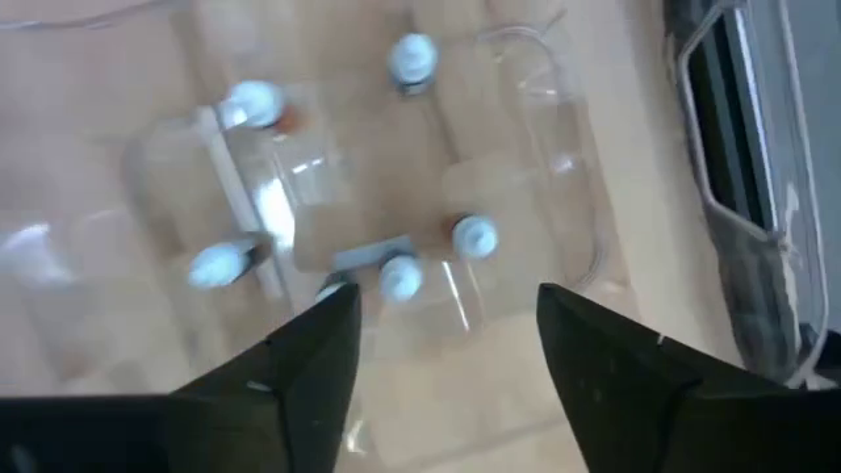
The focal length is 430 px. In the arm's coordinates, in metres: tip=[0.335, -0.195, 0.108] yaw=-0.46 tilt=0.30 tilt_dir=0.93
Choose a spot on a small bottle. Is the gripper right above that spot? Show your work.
Small bottle: pixel (475, 230)
Spot straight below the gripper: (426, 253)
Offset right in the picture ~ 0.018 m
Offset up in the picture ~ 0.015 m
Picture right, in the arm's axes = (cos(yaw), sin(yaw)) = (cos(-0.46), sin(-0.46)) = (0.896, -0.444)
Picture up, in the arm's axes = (-sin(yaw), cos(yaw)) = (0.444, 0.896)
Move = offset right * picture right + offset up * picture up = 0.018 * (0.896, -0.444) + 0.015 * (0.444, 0.896) = (0.023, 0.005) m
Target = tip + move = (0.335, -0.195) + (0.023, 0.005) = (0.358, -0.190) m
Distance to move = sqrt(0.023**2 + 0.005**2) = 0.024 m
Lined up (within 0.02 m)? 0.024 >= 0.02, so no
